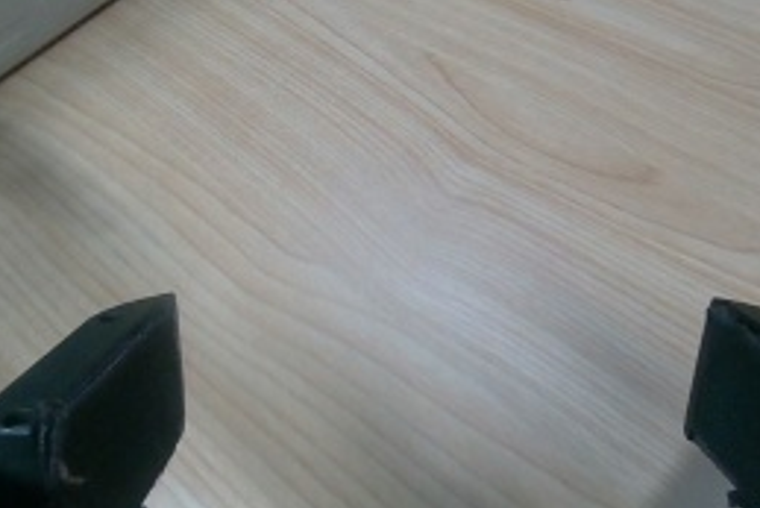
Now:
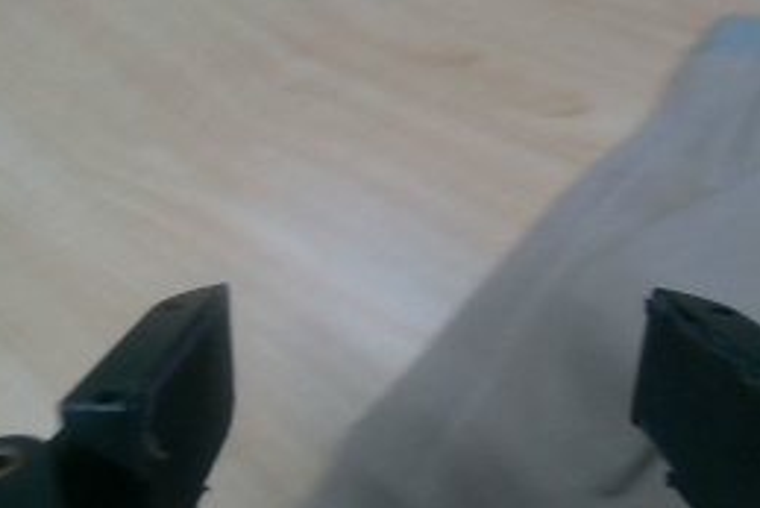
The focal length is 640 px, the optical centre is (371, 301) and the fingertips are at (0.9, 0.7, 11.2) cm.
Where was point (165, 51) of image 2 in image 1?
[320, 147]
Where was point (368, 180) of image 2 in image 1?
[550, 320]
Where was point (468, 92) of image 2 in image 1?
[651, 216]
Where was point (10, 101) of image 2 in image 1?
[167, 197]
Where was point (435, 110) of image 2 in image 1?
[617, 237]
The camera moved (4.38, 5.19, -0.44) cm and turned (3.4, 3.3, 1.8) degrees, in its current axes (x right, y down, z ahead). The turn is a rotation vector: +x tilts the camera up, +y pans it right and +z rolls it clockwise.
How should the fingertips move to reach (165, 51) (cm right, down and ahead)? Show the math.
In image 1: (320, 147)
Lens distortion: small
Corrected for the turn = (320, 147) rotated by (-3.4, -3.3, -1.8) degrees = (279, 188)
Disparity in y = 188 - 51 = 137 px
Pixels from centre = 188 - 301 = -113 px
Depth = (focal length × move down - pixels from centre × move ahead) / disparity = (640 × 5.19 - (-113) × (-0.44)) / 137 = (3321.6 - 49.72) / 137 = 3271.88 / 137 = 23.9 cm
Right of the camera = (x - centre x) × depth / focal length = (165 - 371) × 23.9 / 640 = -7.7 cm
Down from the camera = (y - centre y) × depth / focal length = (51 - 301) × 23.9 / 640 = -9.3 cm
Offset = (right, down, depth) - fingertips = (-7.7, -9.3, 23.9) - (0.9, 0.7, 11.2) = (-8.6, -10.0, 12.7) cm
Would the fingertips close on that exact spot? no
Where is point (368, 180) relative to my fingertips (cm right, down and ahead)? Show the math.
In image 1: (550, 320)
Lens distortion: small
Corrected for the turn = (550, 320) rotated by (-3.4, -3.3, -1.8) degrees = (512, 353)
Disparity in y = 353 - 180 = 173 px
Pixels from centre = 353 - 301 = 52 px
Depth = (focal length × move down - pixels from centre × move ahead) / disparity = (640 × 5.19 - 52 × (-0.44)) / 173 = (3321.6 - (-22.88)) / 173 = 3344.48 / 173 = 19.3 cm
Right of the camera = (x - centre x) × depth / focal length = (368 - 371) × 19.3 / 640 = -0.1 cm
Down from the camera = (y - centre y) × depth / focal length = (180 - 301) × 19.3 / 640 = -3.6 cm
Offset = (right, down, depth) - fingertips = (-0.1, -3.6, 19.3) - (0.9, 0.7, 11.2) = (-1.0, -4.3, 8.1) cm
Would the fingertips close on that exact spot? no
